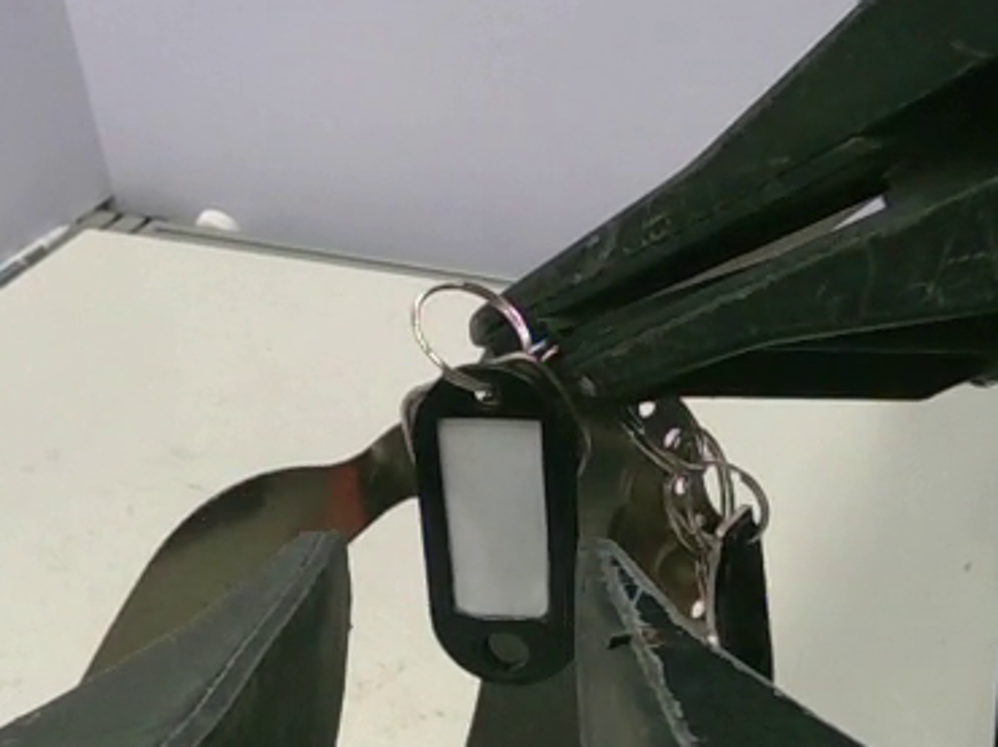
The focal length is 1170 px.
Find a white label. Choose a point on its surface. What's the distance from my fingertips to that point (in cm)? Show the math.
Where the fingertips would meet: at (457, 557), depth ≈ 14.9 cm
White label: at (492, 449), depth ≈ 16.0 cm
Forward = object depth − fingertip depth = 16.0 − 14.9 = 1.1 cm
Right of the fingertips ≈ 0.4 cm
Down from the fingertips ≈ -1.4 cm
Total distance = √(forward² + right² + down²) = √(1.1² + 0.4² + (-1.4)²) = 1.8 cm
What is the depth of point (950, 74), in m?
0.135
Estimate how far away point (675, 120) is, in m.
0.789
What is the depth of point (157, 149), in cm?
97.0
